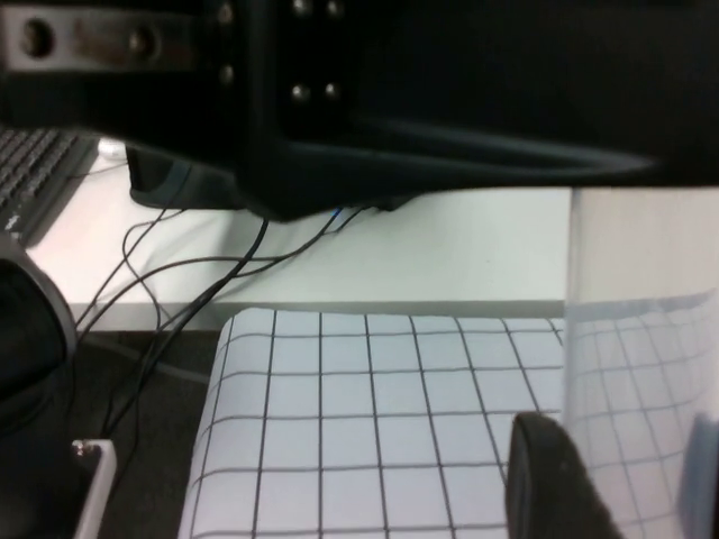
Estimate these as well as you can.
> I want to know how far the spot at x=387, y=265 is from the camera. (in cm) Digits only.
53.4
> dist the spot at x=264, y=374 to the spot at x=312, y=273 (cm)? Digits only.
11.2
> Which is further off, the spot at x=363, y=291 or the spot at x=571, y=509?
spot at x=363, y=291
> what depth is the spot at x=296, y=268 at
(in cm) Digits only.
53.5
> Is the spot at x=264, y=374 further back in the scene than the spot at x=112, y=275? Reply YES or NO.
NO
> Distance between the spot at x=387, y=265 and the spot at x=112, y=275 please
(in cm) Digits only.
21.8
